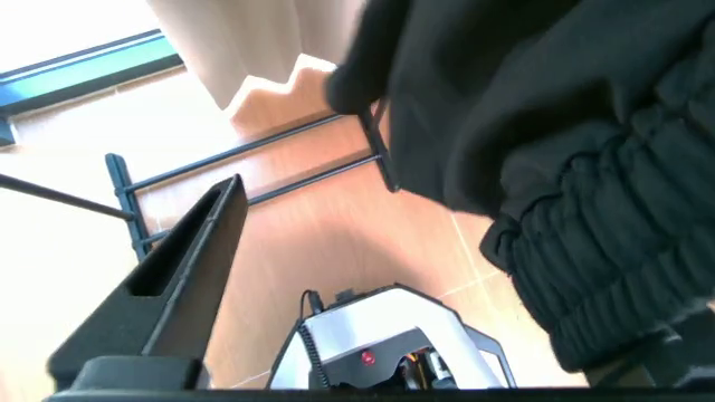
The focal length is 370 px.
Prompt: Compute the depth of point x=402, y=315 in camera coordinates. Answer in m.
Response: 0.808 meters

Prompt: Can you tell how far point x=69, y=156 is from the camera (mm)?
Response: 1063 millimeters

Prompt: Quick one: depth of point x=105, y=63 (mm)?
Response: 1077 millimeters

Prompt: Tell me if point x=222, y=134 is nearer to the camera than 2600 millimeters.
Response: yes

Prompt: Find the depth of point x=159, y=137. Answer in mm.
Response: 1090 millimeters

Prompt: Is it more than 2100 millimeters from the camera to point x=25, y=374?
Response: no

